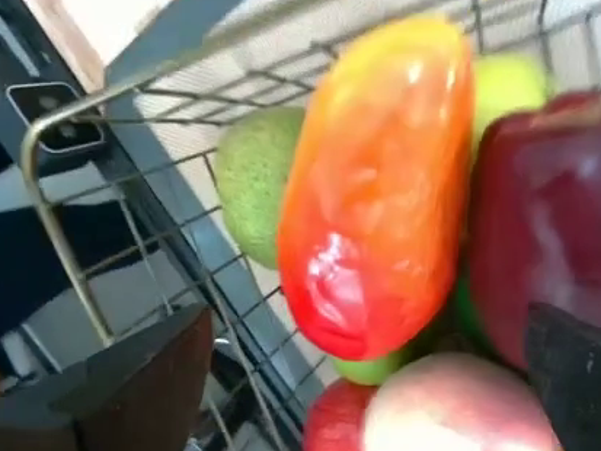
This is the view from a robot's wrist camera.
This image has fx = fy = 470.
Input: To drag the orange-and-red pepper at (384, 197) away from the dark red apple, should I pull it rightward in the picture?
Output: no
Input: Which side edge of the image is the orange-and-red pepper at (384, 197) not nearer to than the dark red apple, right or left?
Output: right
